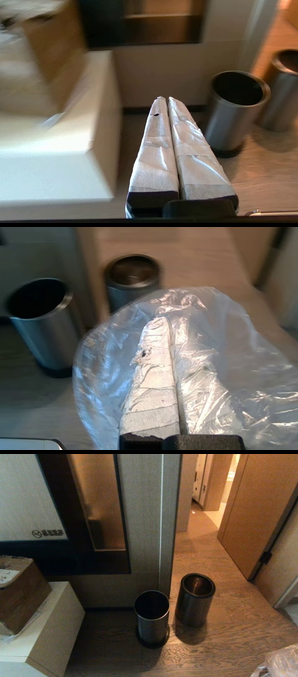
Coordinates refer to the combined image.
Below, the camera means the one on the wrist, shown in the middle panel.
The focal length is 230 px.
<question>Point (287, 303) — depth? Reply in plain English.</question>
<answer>967 mm.</answer>
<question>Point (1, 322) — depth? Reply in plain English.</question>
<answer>1045 mm.</answer>
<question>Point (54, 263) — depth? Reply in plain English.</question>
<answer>787 mm.</answer>
